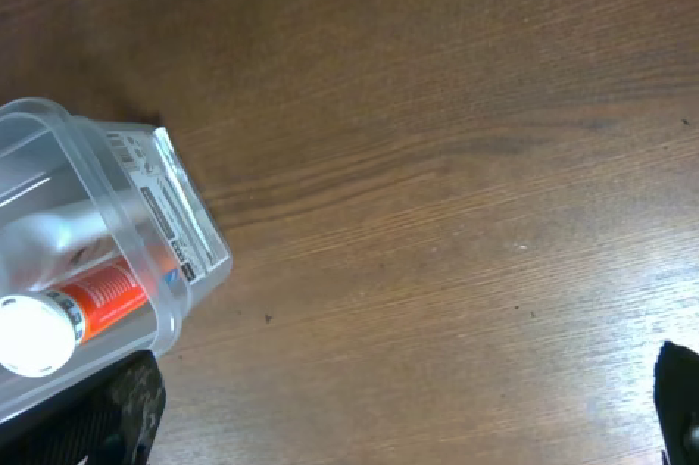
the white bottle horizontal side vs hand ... Left.
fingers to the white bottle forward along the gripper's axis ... 0.12 m.
